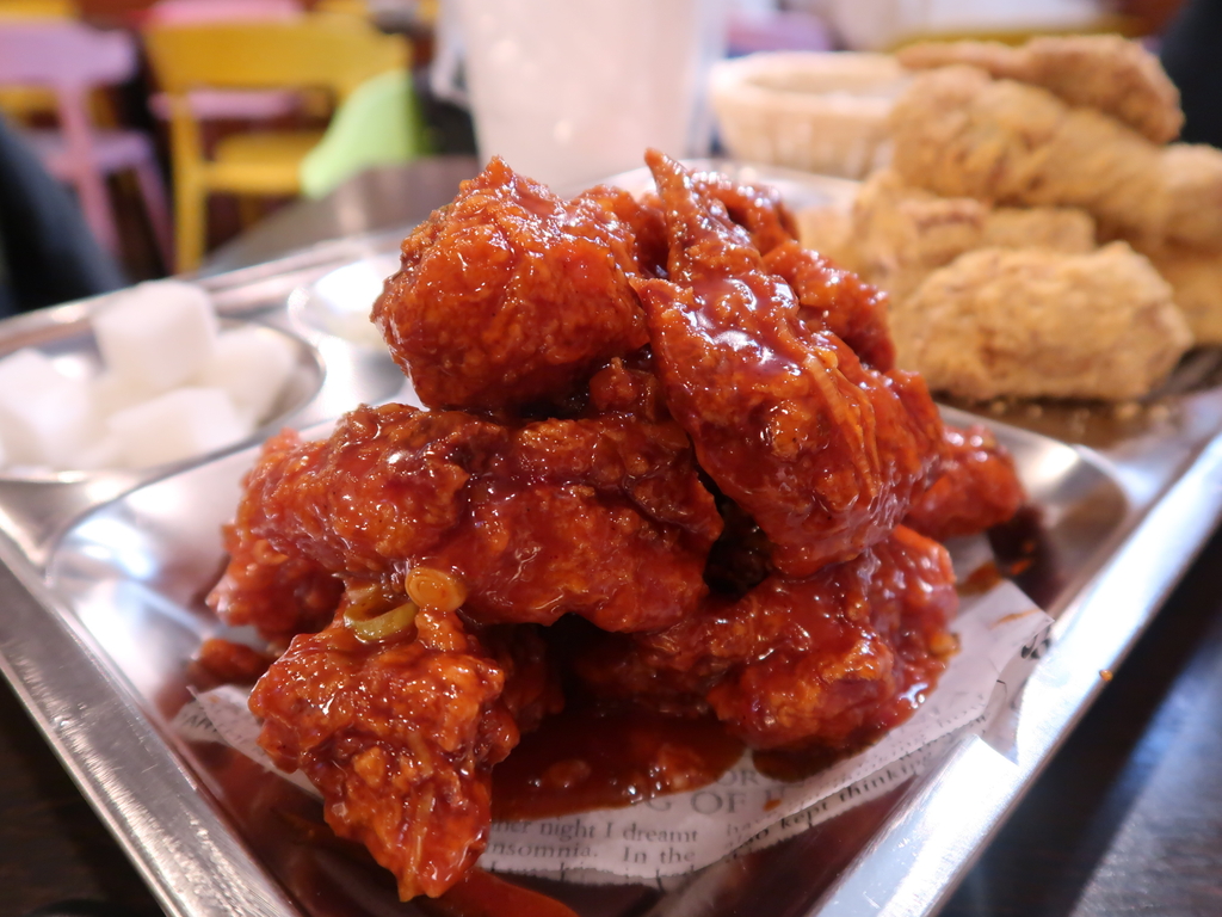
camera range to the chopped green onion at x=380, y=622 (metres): 0.16
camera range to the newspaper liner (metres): 0.17
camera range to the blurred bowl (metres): 0.41
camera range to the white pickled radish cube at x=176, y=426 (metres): 0.25
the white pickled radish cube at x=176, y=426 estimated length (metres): 0.03
